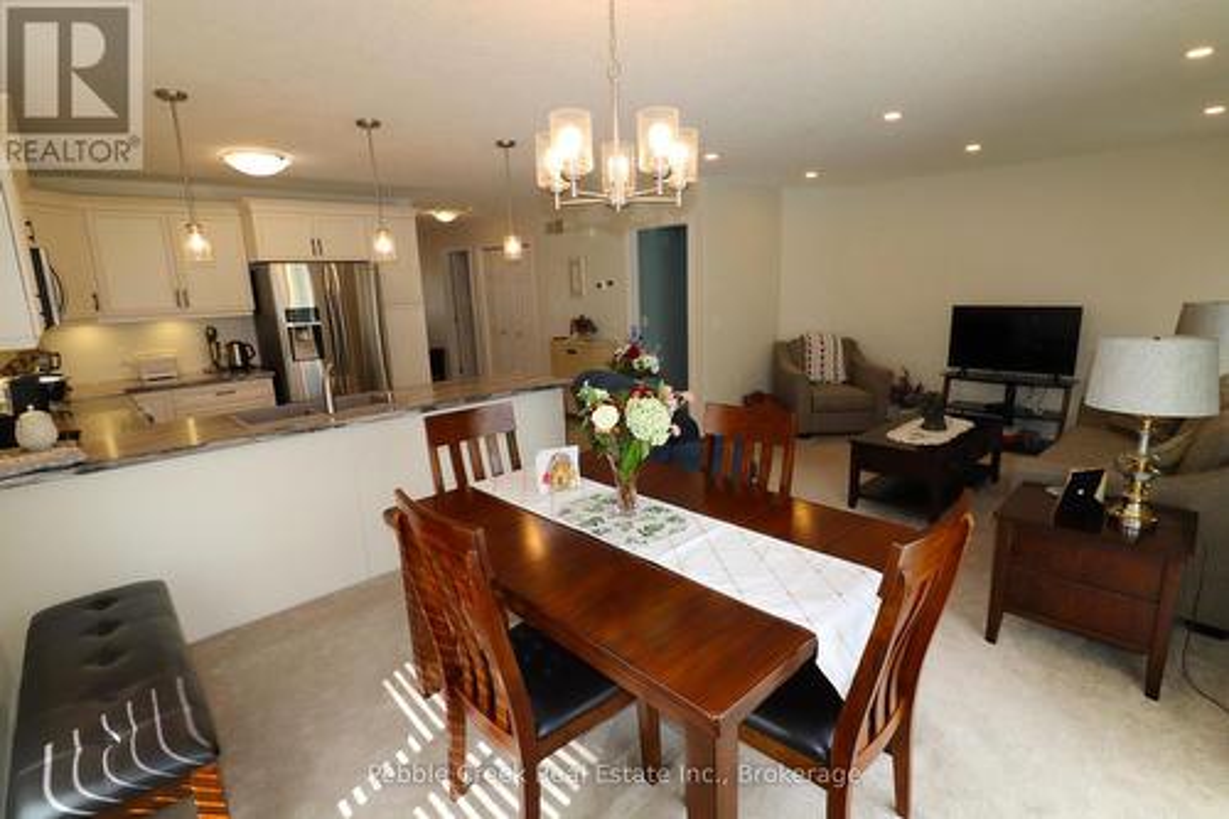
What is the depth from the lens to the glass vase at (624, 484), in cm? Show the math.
Edge pixels: (612, 455), (623, 513)
True size across the line of sight ≈ 19.9 cm
Size in pixels = √((623 − 612)² + (513 − 455)²) = 59 px
Focal length ≈ 570 px
Depth = focal length × true size / size in pixels = 570 × 19.9 / 59 = 192.3 cm
